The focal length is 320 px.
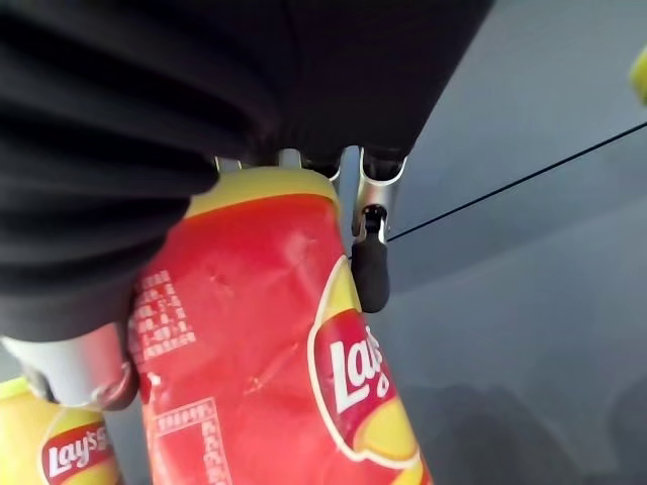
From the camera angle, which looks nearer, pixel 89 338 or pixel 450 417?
pixel 89 338

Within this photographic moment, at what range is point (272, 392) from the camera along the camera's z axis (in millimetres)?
81

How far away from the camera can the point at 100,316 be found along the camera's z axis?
0.227 feet

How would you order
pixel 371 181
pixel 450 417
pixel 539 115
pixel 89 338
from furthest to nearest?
1. pixel 450 417
2. pixel 539 115
3. pixel 371 181
4. pixel 89 338

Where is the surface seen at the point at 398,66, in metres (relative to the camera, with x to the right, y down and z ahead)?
(0.017, -0.037, 0.061)

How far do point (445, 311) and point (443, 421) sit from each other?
8.7cm

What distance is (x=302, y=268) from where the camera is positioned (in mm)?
89

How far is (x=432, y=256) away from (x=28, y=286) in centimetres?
24.3

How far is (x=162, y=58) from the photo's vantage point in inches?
1.78

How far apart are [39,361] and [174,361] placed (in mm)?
27

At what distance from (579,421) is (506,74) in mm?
240

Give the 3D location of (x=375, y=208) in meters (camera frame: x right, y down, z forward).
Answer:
(0.029, -0.021, 0.137)

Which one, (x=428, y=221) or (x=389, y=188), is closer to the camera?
(x=389, y=188)

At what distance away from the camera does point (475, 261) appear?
0.236 meters

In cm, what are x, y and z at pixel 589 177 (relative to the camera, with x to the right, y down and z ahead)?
(18.0, -5.2, 20.4)

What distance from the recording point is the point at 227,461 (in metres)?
0.079

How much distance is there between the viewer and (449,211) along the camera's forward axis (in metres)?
0.244

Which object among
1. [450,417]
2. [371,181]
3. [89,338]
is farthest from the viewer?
[450,417]

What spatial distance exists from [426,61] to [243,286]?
65mm

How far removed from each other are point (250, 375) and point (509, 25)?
0.282m

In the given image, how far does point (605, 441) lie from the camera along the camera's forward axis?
202mm

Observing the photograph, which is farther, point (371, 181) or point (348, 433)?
point (371, 181)

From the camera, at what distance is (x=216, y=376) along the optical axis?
0.264 feet
